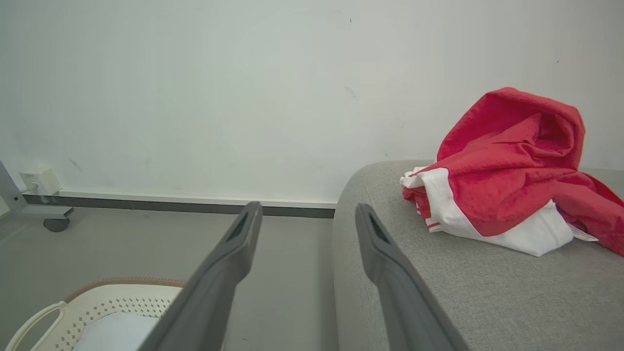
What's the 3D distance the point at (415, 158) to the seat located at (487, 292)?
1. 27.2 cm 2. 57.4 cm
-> 2
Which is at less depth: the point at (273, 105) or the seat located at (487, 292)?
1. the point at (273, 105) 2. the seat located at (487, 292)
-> 2
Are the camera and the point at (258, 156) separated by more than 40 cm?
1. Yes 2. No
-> 1
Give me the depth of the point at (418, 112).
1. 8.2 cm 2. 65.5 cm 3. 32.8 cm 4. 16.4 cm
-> 2
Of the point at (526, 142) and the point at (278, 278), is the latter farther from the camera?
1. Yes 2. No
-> 1
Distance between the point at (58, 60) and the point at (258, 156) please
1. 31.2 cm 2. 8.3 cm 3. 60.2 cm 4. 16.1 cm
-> 3
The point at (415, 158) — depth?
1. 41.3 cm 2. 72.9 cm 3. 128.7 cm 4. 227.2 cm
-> 2
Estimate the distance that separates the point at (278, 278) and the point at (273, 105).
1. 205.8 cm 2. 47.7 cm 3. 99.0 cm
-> 2
